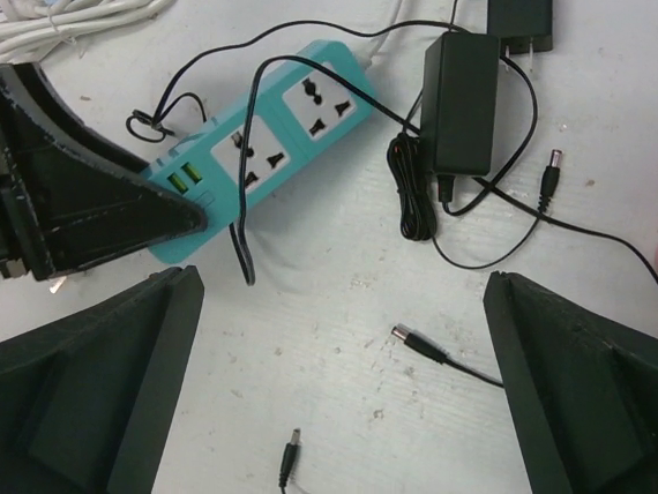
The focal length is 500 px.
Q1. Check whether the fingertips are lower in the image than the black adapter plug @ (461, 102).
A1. yes

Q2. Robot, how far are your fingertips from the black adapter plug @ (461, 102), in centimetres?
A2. 15.8 cm

